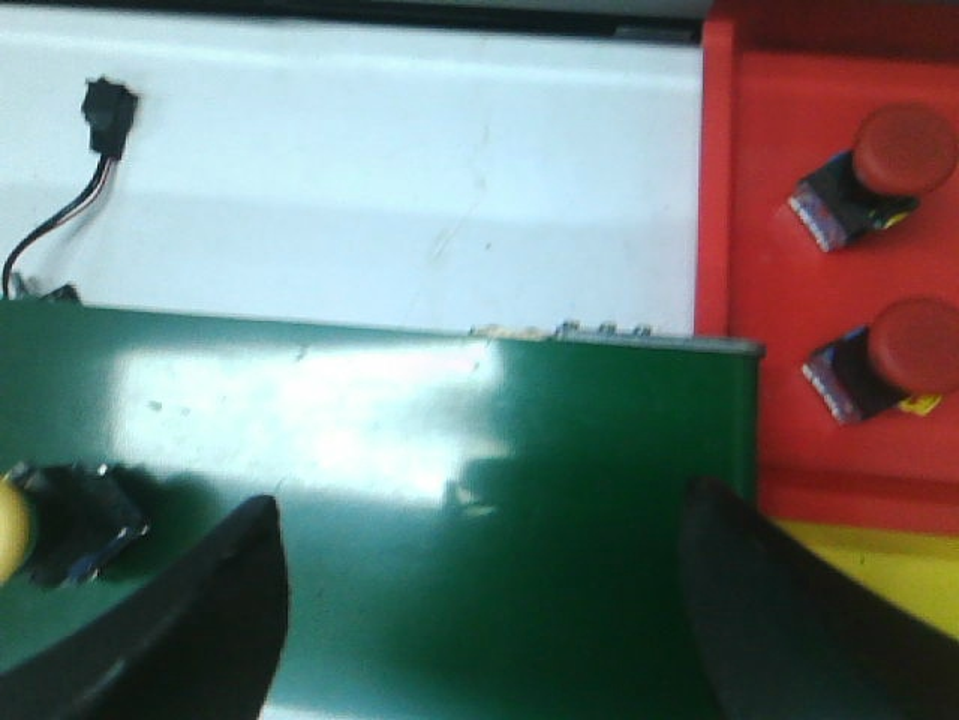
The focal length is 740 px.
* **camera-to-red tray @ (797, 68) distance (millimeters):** 371
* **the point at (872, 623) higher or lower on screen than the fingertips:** lower
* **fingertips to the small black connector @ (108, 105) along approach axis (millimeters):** 289
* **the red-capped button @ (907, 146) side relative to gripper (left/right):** right
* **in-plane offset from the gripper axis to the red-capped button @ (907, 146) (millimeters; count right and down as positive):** 161, -41
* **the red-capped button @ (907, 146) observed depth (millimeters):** 284
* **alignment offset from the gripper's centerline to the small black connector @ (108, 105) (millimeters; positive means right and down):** -187, -51
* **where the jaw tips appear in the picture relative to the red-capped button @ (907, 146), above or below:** below
